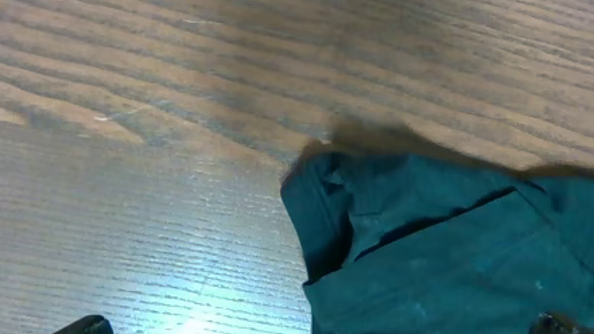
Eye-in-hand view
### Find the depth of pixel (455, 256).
8.8in.

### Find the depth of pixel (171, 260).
9.4in.

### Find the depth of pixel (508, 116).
9.8in.

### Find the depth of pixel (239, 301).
9.4in.

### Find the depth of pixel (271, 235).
9.5in.

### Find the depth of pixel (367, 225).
8.3in.

